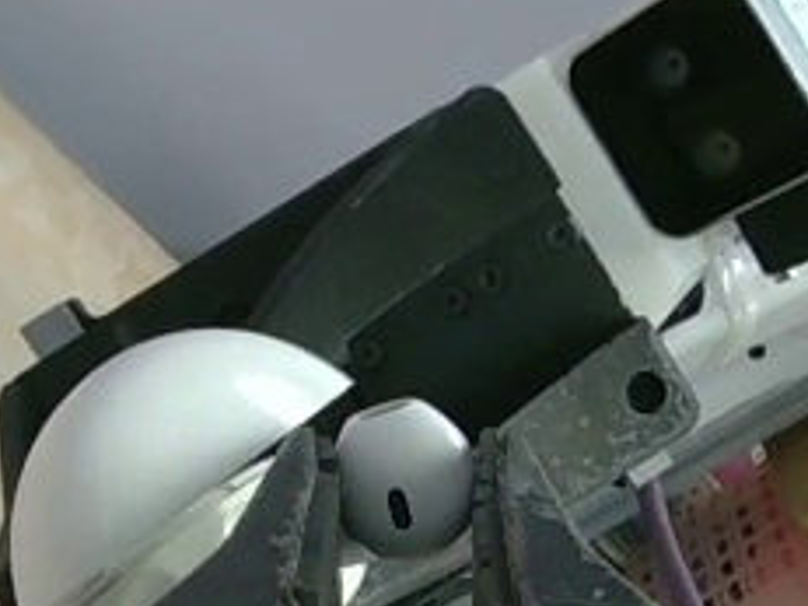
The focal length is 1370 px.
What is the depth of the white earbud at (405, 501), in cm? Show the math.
Actual span ≈ 1.6 cm
Edge pixels: (405, 401), (405, 558)
Span in the image = 558 - 401 = 157 px
Distance from the camera = focal length * actual span / span in the image = 1370 * 1.6 / 157 = 14.0 cm
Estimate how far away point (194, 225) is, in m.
0.864
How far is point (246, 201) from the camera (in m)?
0.854
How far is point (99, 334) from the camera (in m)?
0.231
